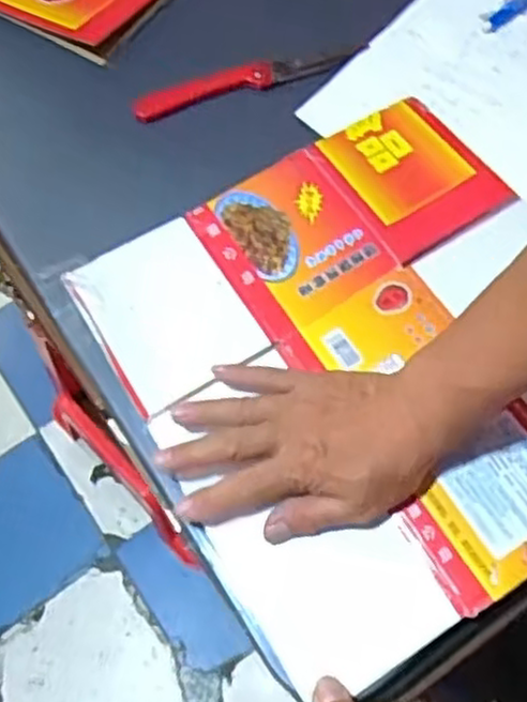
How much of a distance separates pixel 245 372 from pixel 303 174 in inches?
6.86

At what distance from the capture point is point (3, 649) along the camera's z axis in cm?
121.6

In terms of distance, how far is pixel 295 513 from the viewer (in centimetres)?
48.0

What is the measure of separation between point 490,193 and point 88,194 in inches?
12.26

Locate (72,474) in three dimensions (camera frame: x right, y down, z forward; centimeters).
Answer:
(-31.5, 20.2, 132.9)

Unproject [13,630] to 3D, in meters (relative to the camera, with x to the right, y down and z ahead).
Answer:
(-0.373, 0.416, 1.224)

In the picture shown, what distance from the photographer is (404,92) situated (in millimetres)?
653

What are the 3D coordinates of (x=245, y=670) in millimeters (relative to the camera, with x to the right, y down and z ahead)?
(-25, 459, 1177)

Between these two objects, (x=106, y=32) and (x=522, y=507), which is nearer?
(x=522, y=507)

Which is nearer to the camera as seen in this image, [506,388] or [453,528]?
[506,388]

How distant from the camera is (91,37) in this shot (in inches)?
26.53

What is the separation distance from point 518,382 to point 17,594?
3.436 ft

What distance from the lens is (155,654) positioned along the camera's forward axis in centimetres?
120.6

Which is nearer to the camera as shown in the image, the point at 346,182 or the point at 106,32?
the point at 346,182

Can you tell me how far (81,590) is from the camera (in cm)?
123.9

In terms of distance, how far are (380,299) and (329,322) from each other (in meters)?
0.040

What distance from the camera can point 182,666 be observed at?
119.3 cm

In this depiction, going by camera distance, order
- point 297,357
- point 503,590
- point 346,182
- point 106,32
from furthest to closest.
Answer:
point 106,32 > point 346,182 > point 297,357 > point 503,590

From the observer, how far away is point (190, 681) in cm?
118.2

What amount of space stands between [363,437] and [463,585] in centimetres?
10.6

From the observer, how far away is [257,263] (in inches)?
22.57

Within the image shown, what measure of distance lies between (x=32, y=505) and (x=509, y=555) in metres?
0.998

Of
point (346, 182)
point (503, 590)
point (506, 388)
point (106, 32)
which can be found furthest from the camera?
point (106, 32)
